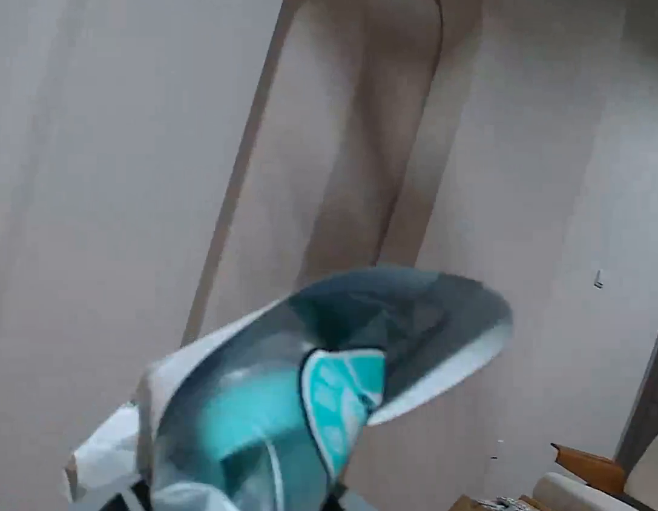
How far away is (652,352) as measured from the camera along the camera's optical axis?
394.9cm

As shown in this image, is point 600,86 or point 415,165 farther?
point 600,86

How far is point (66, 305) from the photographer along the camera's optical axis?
1353mm

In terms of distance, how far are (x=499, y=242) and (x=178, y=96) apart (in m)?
1.41

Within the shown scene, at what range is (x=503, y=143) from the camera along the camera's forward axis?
227.0 cm

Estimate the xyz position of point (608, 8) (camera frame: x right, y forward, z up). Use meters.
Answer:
(1.213, 2.588, 1.060)

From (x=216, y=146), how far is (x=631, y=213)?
2.73 metres

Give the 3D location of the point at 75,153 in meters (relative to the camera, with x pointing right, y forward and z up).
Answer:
(-0.581, 1.313, 0.248)

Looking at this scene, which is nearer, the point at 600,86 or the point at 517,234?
the point at 517,234

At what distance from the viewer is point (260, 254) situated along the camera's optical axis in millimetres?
1915

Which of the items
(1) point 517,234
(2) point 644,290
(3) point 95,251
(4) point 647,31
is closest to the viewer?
(3) point 95,251

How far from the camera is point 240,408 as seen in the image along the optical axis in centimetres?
11.0

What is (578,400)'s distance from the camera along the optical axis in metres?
3.43

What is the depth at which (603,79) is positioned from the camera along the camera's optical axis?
2625mm

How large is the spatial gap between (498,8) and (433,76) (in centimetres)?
31.4

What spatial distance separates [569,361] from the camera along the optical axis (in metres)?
3.29

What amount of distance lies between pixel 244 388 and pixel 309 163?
1892 mm

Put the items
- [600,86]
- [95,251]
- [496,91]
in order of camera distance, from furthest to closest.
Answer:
1. [600,86]
2. [496,91]
3. [95,251]

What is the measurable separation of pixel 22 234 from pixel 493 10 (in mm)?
1734

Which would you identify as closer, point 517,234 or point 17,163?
point 17,163

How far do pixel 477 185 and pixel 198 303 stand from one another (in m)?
1.10

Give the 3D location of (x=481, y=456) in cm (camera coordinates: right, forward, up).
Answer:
(67.9, 256.4, -86.0)

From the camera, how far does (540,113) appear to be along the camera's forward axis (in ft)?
7.79
